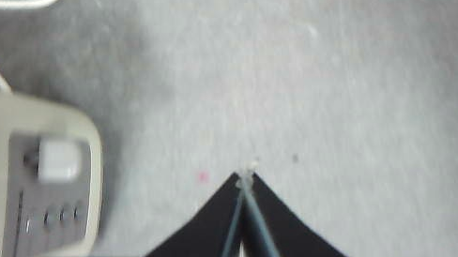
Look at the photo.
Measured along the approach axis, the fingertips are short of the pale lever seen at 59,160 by 4.8 in.
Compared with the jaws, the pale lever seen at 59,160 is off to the left.
